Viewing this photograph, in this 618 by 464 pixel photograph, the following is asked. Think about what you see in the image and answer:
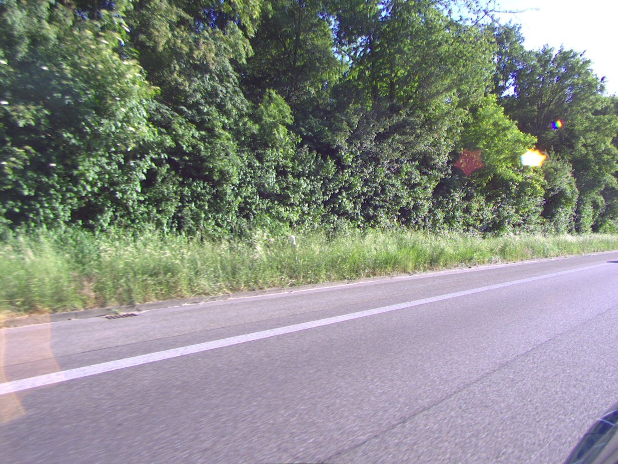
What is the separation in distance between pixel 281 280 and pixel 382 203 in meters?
9.83

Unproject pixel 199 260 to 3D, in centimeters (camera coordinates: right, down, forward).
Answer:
(-244, 61, 847)

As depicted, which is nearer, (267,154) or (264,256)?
(264,256)

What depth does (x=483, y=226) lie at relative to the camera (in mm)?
25252

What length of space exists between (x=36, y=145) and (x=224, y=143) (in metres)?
5.06

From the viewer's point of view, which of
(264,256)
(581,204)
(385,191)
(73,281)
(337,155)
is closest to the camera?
(73,281)

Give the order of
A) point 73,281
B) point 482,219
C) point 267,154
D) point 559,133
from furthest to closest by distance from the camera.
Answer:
point 559,133, point 482,219, point 267,154, point 73,281

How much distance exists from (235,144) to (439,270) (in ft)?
27.7

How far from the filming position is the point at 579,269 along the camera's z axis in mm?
14837

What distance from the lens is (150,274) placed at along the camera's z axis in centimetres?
776

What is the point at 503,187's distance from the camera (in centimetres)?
2531

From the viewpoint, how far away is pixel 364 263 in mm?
11631

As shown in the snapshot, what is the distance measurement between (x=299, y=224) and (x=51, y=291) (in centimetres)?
842

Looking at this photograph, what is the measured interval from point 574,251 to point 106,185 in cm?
2766

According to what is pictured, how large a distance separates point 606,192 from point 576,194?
18330 mm

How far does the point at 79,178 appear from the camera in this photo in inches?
383

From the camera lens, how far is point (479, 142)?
76.2 feet

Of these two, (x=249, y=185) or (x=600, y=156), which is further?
(x=600, y=156)

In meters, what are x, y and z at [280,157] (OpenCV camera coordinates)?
(-1.11, -2.77, 14.79)

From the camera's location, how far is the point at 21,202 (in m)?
9.22

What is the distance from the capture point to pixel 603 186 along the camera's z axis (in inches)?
1705

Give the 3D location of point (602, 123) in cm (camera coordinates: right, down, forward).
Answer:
(2679, -954, 3537)

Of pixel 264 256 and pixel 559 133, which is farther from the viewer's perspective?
pixel 559 133
